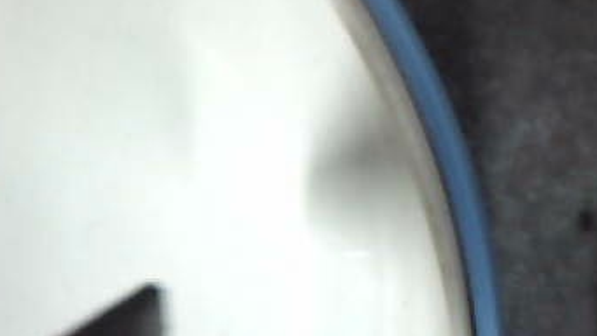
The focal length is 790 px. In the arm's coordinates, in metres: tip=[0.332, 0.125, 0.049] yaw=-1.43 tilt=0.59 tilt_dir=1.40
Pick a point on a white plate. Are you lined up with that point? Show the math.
White plate: pixel (102, 70)
Going straight down, the gripper lands at: (437, 273)
Gap right in the picture ≈ -0.078 m
Gap up in the picture ≈ 0.029 m
Picture right, in the arm's axes = (cos(yaw), sin(yaw)) = (cos(-1.43), sin(-1.43)) = (0.140, -0.990)
Picture up, in the arm's axes = (-sin(yaw), cos(yaw)) = (0.990, 0.140)
Move = gap right × picture right + gap up × picture up = -0.078 × (0.140, -0.990) + 0.029 × (0.990, 0.140) = (0.018, 0.081) m
New position = tip + move = (0.332, 0.125) + (0.018, 0.081) = (0.350, 0.206) m
Length of the move = √(0.018² + 0.081²) = 0.083 m
Lined up (within 0.02 m)? 0.083 ≥ 0.02, so no
